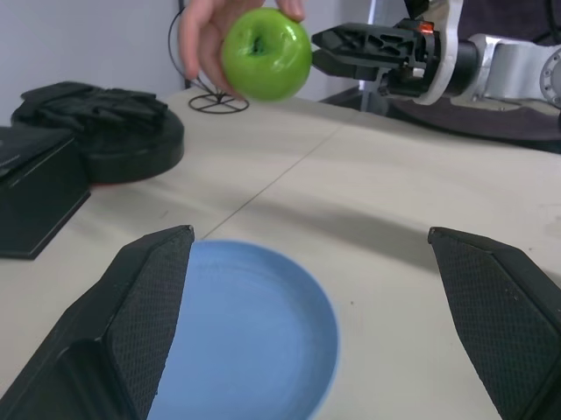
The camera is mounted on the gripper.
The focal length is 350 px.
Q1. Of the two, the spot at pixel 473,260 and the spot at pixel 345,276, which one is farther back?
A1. spot at pixel 345,276

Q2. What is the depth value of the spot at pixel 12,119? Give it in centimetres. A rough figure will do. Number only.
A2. 47

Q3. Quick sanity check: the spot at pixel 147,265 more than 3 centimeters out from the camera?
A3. Yes.

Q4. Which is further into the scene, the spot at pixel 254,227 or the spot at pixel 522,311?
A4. spot at pixel 254,227

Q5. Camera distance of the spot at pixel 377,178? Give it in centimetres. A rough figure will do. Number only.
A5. 49

